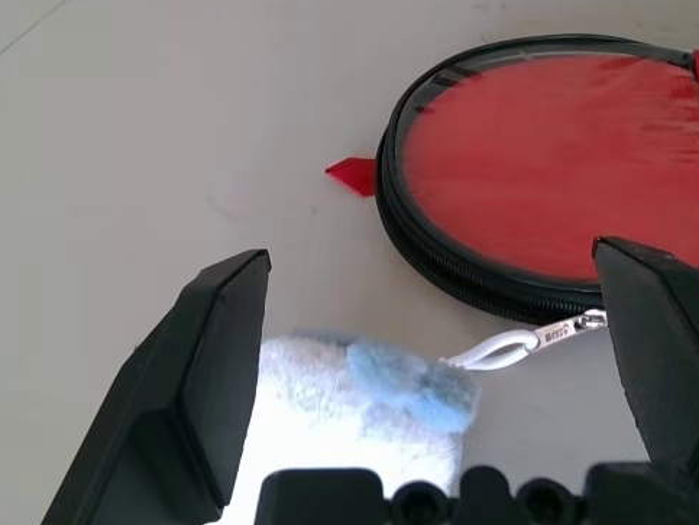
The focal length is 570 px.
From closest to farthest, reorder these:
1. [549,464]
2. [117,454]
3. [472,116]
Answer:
[117,454] → [549,464] → [472,116]

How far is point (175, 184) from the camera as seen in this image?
34.2cm

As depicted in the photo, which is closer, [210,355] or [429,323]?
[210,355]

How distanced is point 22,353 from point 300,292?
13.5 centimetres

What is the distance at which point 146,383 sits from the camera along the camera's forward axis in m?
0.083

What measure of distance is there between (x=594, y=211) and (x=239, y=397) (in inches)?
8.66

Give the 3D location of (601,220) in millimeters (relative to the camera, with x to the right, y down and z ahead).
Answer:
(121, -20, 265)

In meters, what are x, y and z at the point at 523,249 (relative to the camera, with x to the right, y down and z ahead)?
(0.081, -0.006, 0.262)

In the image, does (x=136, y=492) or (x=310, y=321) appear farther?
(x=310, y=321)

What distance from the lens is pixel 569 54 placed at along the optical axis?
337mm

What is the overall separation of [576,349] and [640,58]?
0.629 feet

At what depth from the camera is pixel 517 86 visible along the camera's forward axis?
1.080 feet

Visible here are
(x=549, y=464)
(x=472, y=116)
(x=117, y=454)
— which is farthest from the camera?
(x=472, y=116)

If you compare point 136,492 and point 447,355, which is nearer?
point 136,492

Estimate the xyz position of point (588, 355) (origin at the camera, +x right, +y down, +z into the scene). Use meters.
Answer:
(0.104, 0.041, 0.244)

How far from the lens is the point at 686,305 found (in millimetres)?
85

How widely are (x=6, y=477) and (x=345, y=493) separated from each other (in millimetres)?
239

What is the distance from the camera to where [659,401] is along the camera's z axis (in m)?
0.089

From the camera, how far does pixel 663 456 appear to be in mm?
86

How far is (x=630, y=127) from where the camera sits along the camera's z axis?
11.71 inches

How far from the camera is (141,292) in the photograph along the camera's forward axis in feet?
0.974

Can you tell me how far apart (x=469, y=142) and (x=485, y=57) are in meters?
0.076

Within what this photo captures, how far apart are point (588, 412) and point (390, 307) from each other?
0.322 ft
